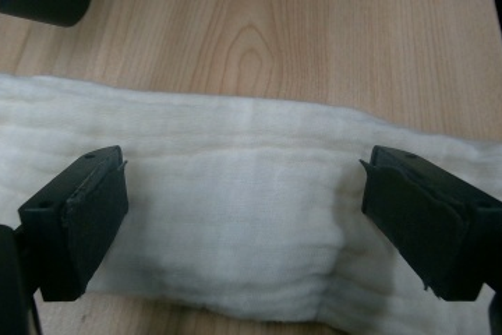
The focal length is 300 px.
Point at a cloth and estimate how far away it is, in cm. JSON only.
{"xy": [248, 240], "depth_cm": 8.7}
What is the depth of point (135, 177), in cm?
9.8
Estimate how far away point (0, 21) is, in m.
0.135
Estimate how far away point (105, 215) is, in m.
0.076
